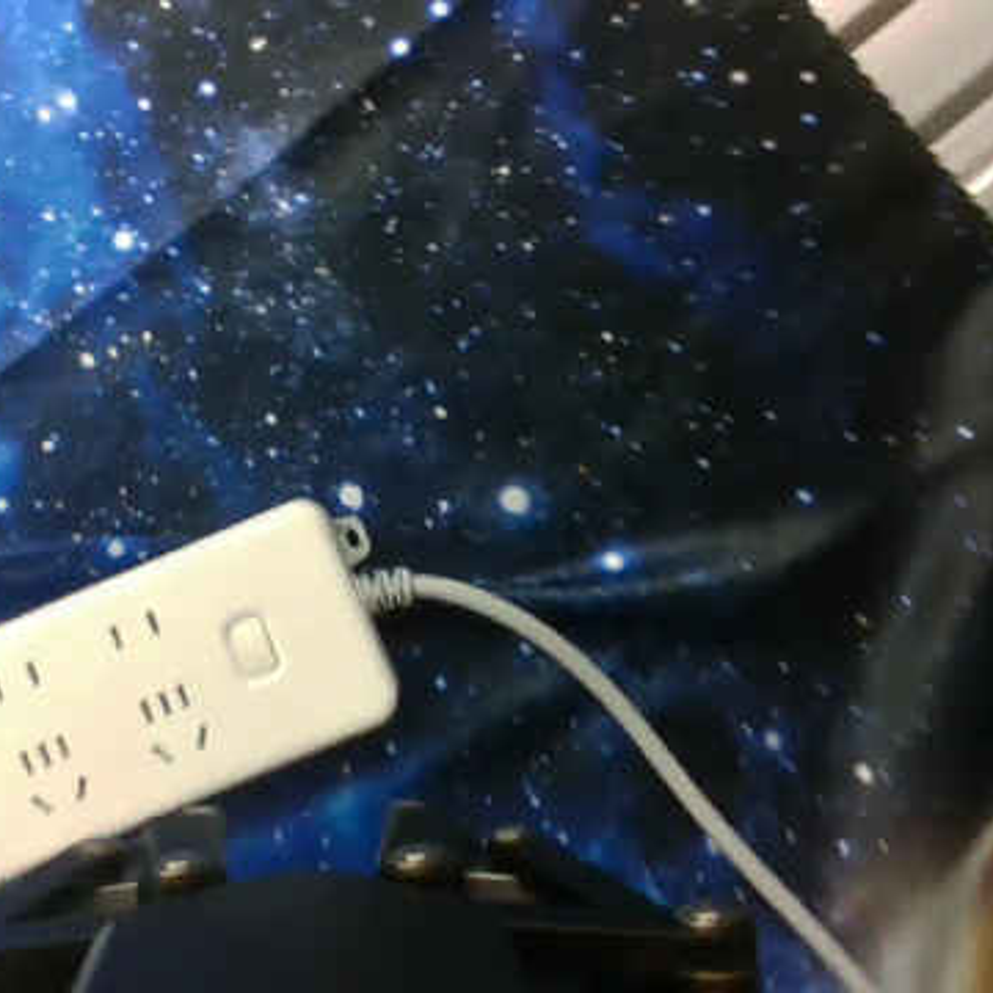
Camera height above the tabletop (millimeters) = 412
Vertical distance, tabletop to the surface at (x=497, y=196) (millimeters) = 0
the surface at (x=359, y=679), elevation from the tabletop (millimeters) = 22
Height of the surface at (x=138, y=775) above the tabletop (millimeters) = 25
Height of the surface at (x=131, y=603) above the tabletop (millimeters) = 28
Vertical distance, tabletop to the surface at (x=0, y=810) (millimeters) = 25
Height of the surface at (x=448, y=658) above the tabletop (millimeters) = 0
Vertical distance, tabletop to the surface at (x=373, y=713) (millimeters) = 21
